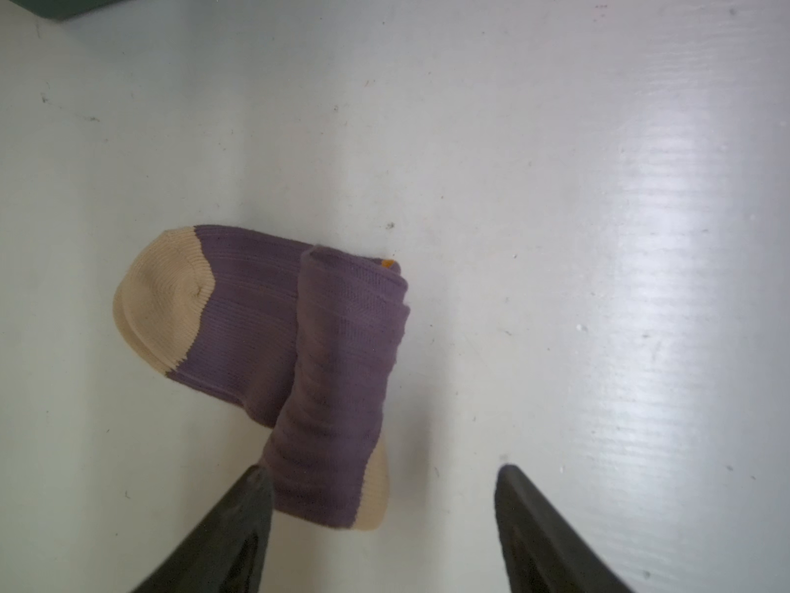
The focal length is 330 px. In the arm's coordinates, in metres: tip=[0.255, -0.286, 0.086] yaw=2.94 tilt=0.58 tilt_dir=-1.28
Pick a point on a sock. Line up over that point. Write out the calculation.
Sock: at (206, 293)
Going straight down, the gripper lands at: (424, 412)
Offset right in the image ≈ -0.119 m
Offset up in the image ≈ 0.056 m
Image right, in the arm's axes = (cos(yaw), sin(yaw)) = (cos(2.94), sin(2.94)) = (-0.980, 0.200)
Image up, in the arm's axes = (-sin(yaw), cos(yaw)) = (-0.200, -0.980)
Move = offset right × image right + offset up × image up = -0.119 × (-0.980, 0.200) + 0.056 × (-0.200, -0.980) = (0.105, -0.079) m
Target = tip + move = (0.255, -0.286) + (0.105, -0.079) = (0.360, -0.365) m
Distance to move = √(0.105² + (-0.079)²) = 0.131 m
Already lined up (within 0.02 m)? 0.131 ≥ 0.02, so no
